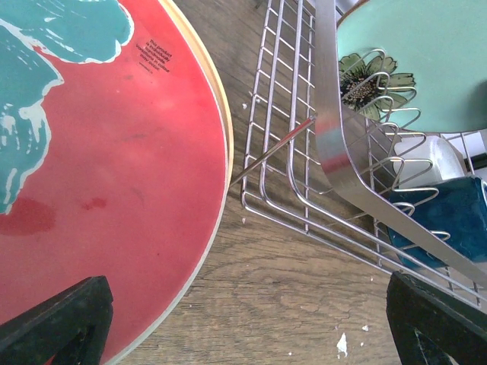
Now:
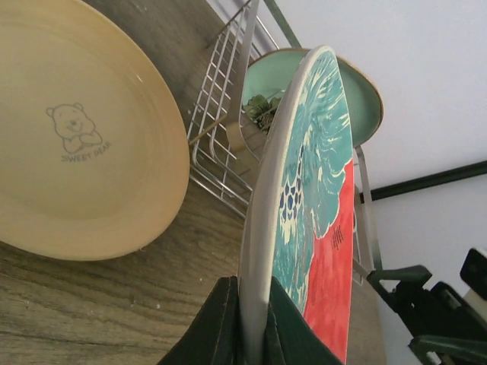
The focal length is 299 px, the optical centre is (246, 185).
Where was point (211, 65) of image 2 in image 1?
[266, 31]
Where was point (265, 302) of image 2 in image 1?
on the gripper
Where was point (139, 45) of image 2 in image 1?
hidden
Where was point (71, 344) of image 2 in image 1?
out of view
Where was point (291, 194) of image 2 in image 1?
out of view
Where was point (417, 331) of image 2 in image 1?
out of view
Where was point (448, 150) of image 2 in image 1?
out of view
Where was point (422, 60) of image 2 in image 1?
out of view
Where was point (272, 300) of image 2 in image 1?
on the gripper
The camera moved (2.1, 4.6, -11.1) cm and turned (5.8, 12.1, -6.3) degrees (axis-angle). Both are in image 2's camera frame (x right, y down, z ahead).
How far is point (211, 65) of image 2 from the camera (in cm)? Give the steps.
Same point in image 1: (266, 31)
Lens distortion: small
With the camera's turn undone = (266, 31) rotated by (-5.8, -12.1, 6.3) degrees = (218, 67)
Parallax in x = 218 - 211 = 7 px, too small to triangulate
Depth ≈ 45.4 cm
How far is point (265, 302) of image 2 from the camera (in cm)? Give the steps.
Same point in image 1: it moves with the camera, so can't triangulate
Depth ≈ 7.5 cm
